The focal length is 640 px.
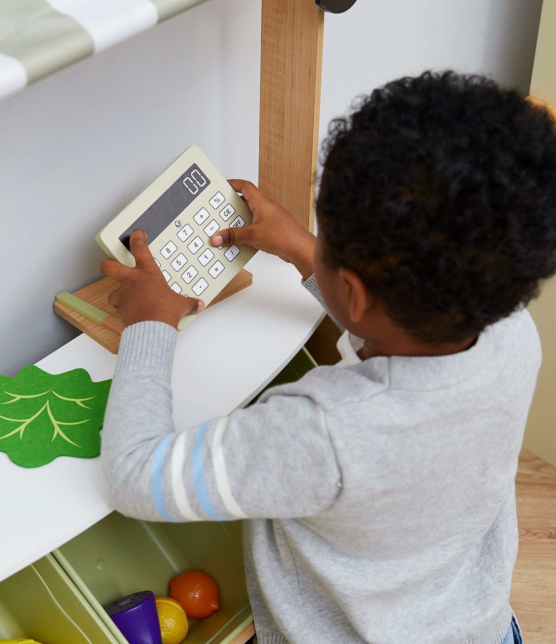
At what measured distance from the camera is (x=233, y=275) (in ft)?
2.77

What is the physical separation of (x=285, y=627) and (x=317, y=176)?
21.0 inches

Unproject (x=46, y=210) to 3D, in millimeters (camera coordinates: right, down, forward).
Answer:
(-290, -141, 800)

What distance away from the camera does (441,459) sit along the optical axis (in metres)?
0.52

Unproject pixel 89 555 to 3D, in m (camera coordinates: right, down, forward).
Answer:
(-0.24, 0.30, 0.83)

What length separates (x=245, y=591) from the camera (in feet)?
2.86

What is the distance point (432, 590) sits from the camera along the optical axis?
2.22 ft

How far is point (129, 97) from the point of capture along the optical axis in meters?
0.83

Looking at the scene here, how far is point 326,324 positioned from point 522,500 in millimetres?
718

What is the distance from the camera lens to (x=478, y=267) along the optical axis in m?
0.44

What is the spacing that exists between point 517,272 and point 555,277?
873 mm

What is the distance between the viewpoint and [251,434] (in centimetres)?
51

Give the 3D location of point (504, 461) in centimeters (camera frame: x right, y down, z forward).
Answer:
(21, 13, 60)

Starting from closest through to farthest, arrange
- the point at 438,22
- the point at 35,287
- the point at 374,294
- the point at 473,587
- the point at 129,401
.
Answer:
the point at 374,294
the point at 129,401
the point at 473,587
the point at 35,287
the point at 438,22

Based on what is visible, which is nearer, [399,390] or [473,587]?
[399,390]

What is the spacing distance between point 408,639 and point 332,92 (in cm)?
86

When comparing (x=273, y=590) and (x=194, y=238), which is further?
(x=194, y=238)

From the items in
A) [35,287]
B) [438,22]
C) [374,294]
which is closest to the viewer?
[374,294]

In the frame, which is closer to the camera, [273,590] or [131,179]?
[273,590]

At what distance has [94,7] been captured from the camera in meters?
0.50

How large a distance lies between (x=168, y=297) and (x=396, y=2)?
743mm

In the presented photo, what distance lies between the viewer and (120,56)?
30.9 inches

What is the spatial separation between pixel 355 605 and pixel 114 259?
458 millimetres
